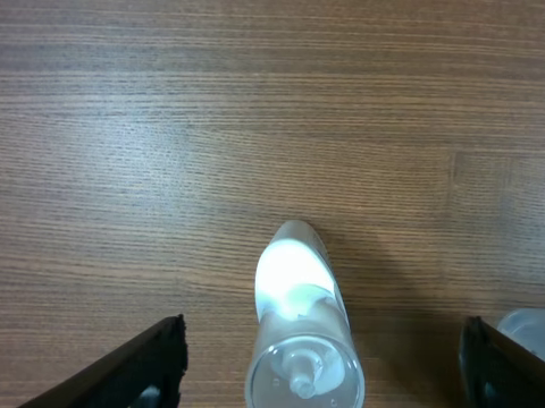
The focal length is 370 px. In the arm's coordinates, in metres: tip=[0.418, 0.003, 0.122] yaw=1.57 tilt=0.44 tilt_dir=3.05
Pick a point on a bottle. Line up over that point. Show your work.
Bottle: pixel (303, 330)
Spot straight below the gripper: (321, 334)
Error right in the image ≈ -0.004 m
Error up in the image ≈ 0.002 m
Image right, in the arm's axes = (cos(yaw), sin(yaw)) = (cos(1.57), sin(1.57)) = (0.001, 1.000)
Image up, in the arm's axes = (-sin(yaw), cos(yaw)) = (-1.000, 0.001)
Move = error right · image right + error up · image up = -0.004 · (0.001, 1.000) + 0.002 · (-1.000, 0.001) = (-0.002, -0.004) m
Target = tip + move = (0.418, 0.003) + (-0.002, -0.004) = (0.416, -0.001) m
Length of the move = √((-0.002)² + (-0.004)²) = 0.004 m
Lined up before moving (within 0.02 m)? 0.004 < 0.02, so yes
